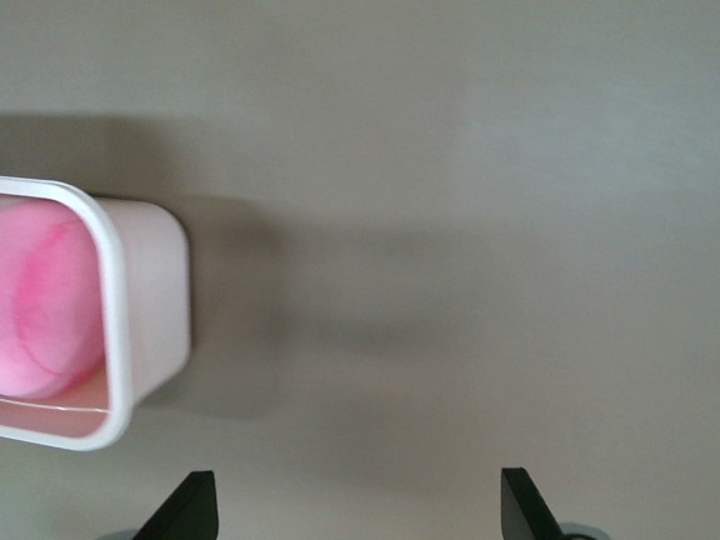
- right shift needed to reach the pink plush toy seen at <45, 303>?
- No.
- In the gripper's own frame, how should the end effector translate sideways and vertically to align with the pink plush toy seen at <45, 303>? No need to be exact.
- Left 28 cm and up 3 cm.
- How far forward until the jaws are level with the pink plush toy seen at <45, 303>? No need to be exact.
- 26 cm.
